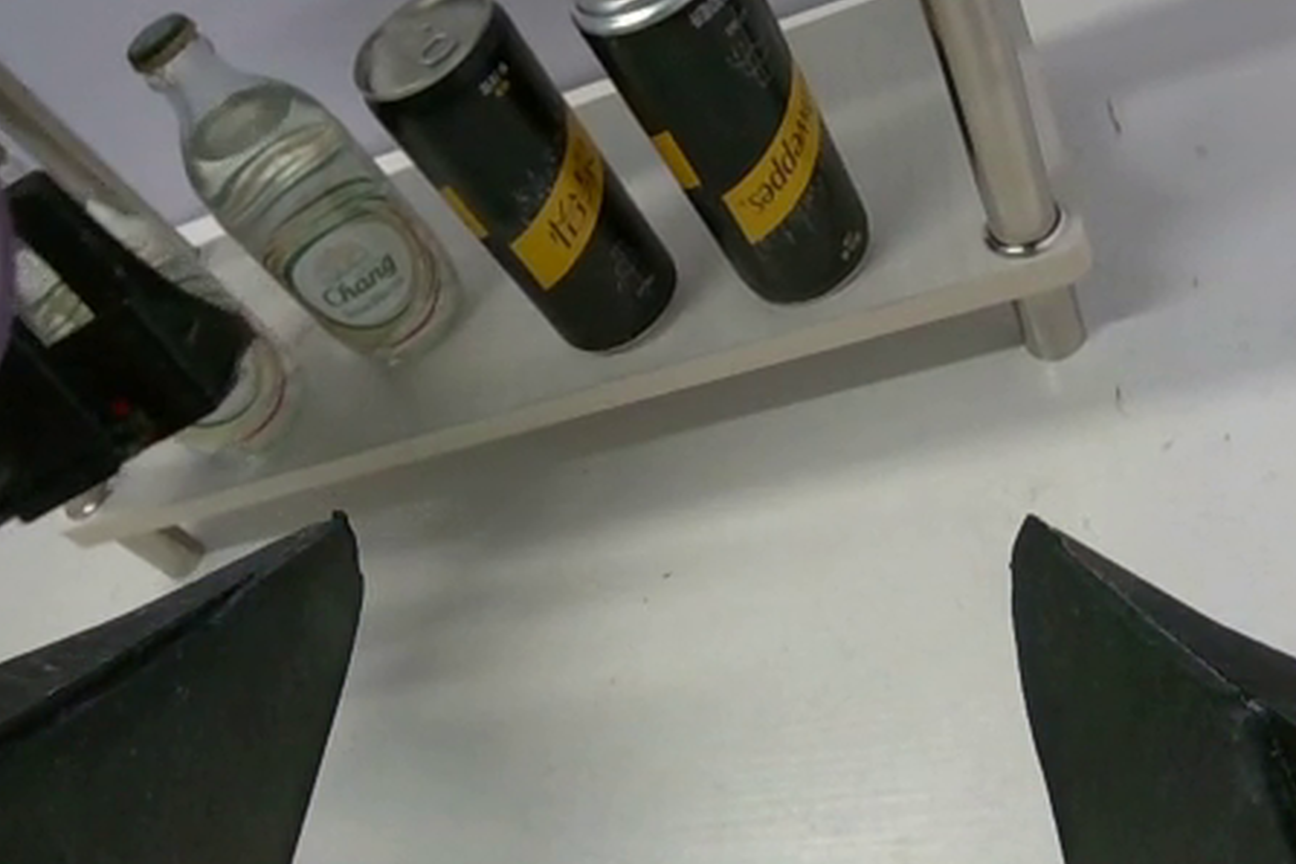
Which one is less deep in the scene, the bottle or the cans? The cans.
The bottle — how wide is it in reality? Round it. 6 centimeters.
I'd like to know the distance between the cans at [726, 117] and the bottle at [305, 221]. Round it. 19 centimeters.
